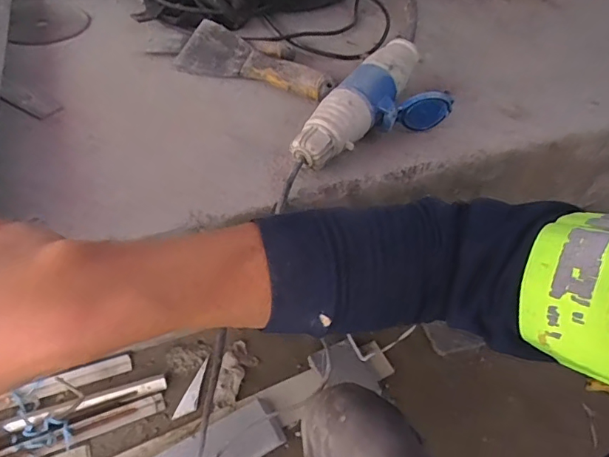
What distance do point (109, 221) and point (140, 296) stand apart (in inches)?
6.37

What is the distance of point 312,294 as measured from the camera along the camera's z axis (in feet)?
0.86

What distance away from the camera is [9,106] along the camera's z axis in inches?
18.13

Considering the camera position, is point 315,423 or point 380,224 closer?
point 380,224

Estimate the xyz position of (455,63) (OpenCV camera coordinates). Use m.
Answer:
(0.180, -0.196, 0.564)

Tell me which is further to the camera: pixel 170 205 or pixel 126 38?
pixel 126 38

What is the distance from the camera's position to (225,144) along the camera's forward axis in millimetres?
446

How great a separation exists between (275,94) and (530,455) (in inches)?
36.62

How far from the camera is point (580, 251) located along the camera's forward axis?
0.24 meters

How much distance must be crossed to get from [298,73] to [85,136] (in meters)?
0.21

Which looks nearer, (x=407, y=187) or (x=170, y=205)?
(x=170, y=205)

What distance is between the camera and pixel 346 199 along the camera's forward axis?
0.41m

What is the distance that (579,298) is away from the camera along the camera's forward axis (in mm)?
232

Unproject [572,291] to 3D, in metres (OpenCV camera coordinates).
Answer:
(0.135, 0.032, 0.234)

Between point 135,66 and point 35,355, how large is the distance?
0.39m

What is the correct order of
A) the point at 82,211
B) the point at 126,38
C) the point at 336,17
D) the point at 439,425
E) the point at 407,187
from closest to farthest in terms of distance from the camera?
1. the point at 82,211
2. the point at 407,187
3. the point at 126,38
4. the point at 336,17
5. the point at 439,425

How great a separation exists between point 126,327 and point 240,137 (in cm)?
25.7

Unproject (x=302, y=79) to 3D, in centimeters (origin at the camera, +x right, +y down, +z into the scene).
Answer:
(-0.2, -15.4, 49.4)

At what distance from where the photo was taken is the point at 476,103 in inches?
20.40

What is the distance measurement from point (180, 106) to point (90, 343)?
12.41 inches

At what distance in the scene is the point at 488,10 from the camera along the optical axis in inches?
27.90

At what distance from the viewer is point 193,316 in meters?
0.25

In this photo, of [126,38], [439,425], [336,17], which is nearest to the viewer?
[126,38]
